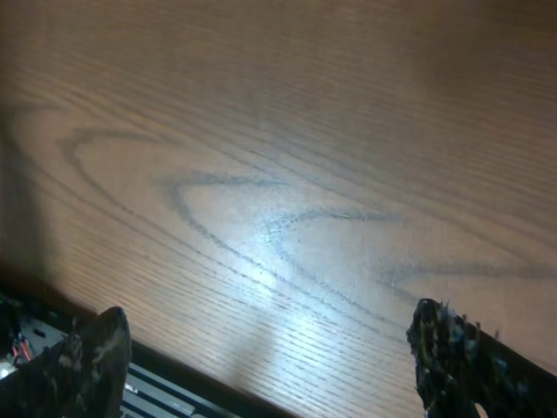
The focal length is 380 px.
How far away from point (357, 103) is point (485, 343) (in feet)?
0.702

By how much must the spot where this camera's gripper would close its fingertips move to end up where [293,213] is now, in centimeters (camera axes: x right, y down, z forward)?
(1.6, -3.1, 20.2)

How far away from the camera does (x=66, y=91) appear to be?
32.7 cm

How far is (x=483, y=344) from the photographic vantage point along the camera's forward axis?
0.081 meters

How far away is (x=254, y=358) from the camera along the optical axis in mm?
332

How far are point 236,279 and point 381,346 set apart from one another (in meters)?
0.128

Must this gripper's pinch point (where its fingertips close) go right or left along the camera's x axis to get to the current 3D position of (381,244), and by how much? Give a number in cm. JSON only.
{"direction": "right", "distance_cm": 8.1}

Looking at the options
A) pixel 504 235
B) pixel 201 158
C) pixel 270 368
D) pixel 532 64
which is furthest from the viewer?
pixel 270 368

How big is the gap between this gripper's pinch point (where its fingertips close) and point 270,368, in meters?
0.258

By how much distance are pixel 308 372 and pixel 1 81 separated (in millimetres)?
389

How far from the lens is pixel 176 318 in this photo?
345mm

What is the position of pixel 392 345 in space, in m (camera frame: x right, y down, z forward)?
(0.089, 0.106, 0.297)

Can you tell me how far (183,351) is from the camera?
351 mm

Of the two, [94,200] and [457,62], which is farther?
[94,200]

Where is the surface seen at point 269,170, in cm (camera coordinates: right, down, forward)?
(-0.7, -3.0, 29.4)

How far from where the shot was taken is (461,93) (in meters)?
0.251

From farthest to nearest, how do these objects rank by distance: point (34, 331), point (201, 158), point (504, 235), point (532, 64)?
point (34, 331)
point (201, 158)
point (504, 235)
point (532, 64)

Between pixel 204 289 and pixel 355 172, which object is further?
pixel 204 289

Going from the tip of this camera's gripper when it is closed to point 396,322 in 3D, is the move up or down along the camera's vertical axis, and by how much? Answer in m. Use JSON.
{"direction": "down", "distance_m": 0.052}

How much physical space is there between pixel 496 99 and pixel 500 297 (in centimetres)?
13.6

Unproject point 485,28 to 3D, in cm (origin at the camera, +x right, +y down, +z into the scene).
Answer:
(13.0, -11.4, 24.0)

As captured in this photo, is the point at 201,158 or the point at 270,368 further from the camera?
the point at 270,368

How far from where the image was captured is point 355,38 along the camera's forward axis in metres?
0.260

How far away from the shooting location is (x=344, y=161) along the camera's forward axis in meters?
0.279

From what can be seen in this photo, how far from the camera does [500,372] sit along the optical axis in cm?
7.4

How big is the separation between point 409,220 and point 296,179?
3.43 inches

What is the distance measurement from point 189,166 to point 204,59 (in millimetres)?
85
